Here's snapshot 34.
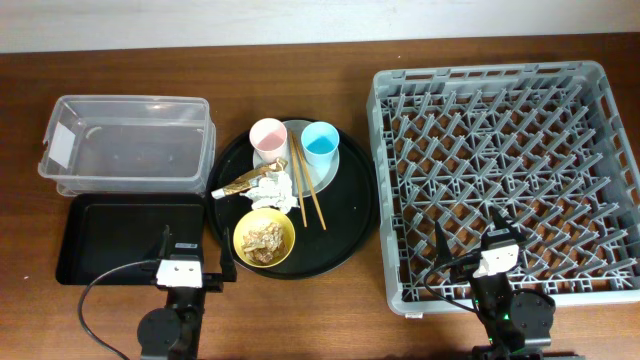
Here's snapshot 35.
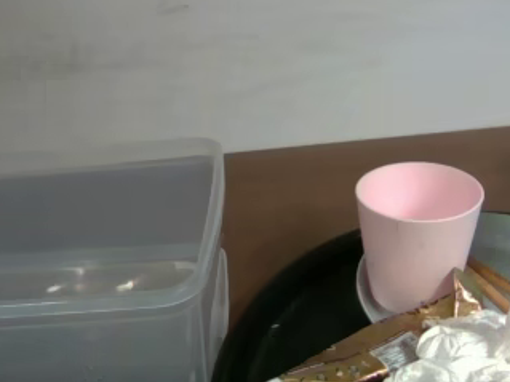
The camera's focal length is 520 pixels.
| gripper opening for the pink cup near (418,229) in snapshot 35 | 6.6 centimetres |
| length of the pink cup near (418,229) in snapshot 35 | 9.6 centimetres |
